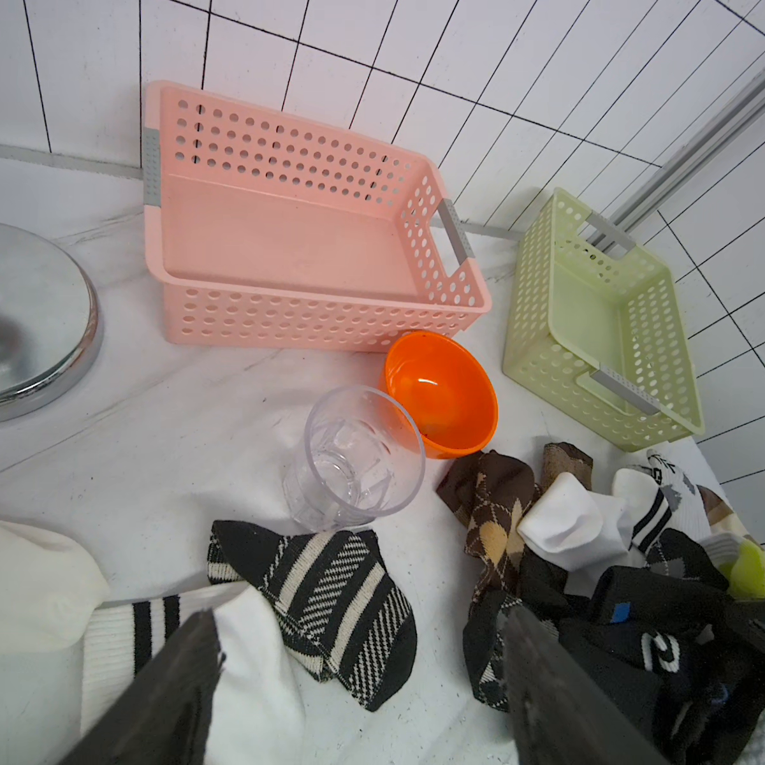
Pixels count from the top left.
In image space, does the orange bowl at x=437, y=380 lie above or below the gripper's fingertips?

Above.

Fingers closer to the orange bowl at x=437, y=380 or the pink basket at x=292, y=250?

The orange bowl.

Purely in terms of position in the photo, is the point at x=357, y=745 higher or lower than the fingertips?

Lower.

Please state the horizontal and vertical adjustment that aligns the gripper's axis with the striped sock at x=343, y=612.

Left: 0.1 cm; down: 16.4 cm.

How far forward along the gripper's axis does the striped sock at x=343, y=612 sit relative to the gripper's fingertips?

12.5 cm.

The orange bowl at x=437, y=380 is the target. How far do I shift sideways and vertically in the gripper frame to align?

Right: 8.8 cm; down: 9.4 cm.

